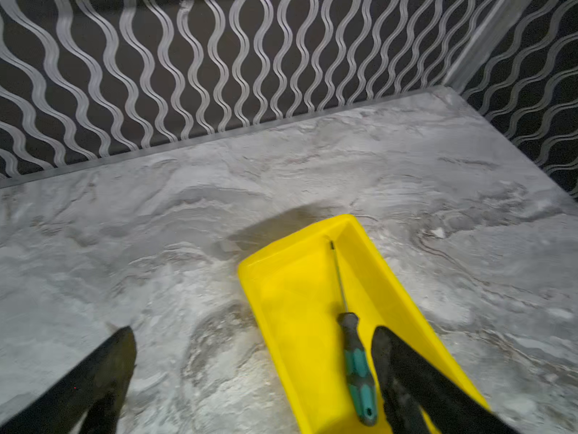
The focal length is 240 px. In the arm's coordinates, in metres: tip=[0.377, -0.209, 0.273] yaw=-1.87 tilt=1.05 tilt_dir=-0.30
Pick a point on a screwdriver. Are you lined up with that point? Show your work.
Screwdriver: at (360, 380)
Spot straight below the gripper: (251, 371)
Gap right in the image ≈ 0.129 m
Gap up in the image ≈ -0.009 m
Image right, in the arm's axes = (cos(yaw), sin(yaw)) = (cos(-1.87), sin(-1.87)) = (-0.295, -0.956)
Image up, in the arm's axes = (-sin(yaw), cos(yaw)) = (0.956, -0.295)
Move = gap right * image right + gap up * image up = 0.129 * (-0.295, -0.956) + (-0.009) * (0.956, -0.295) = (-0.047, -0.121) m
New position = tip + move = (0.377, -0.209) + (-0.047, -0.121) = (0.330, -0.330) m
Distance to move = sqrt((-0.047)^2 + (-0.121)^2) = 0.130 m
Lined up (within 0.02 m)? 0.130 >= 0.02, so no
